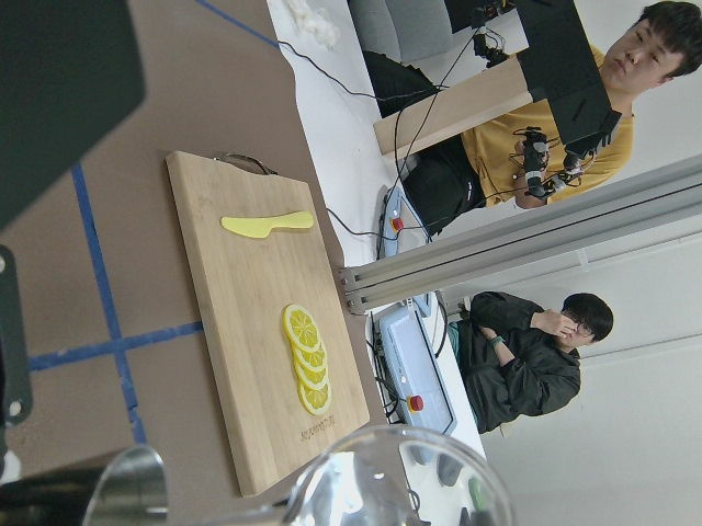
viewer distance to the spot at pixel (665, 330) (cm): 222.4
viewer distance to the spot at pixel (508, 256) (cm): 61.9
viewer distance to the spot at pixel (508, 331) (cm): 206.5
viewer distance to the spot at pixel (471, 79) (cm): 125.7
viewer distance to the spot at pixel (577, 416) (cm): 239.7
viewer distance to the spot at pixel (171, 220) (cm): 48.0
